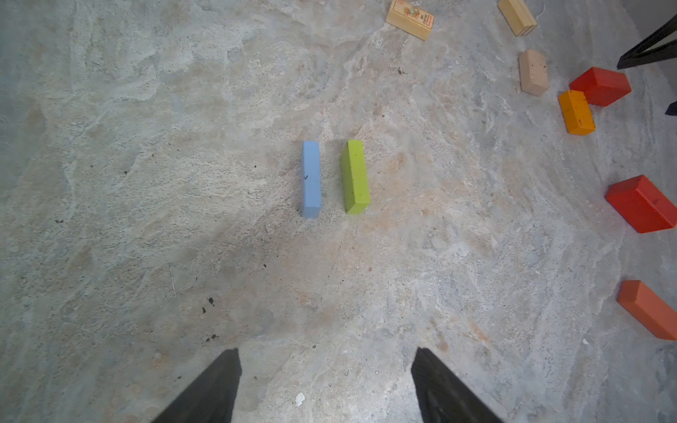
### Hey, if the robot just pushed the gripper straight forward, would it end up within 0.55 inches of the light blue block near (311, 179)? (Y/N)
N.

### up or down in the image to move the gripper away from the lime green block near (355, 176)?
Down.

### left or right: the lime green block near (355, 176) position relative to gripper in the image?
Right.

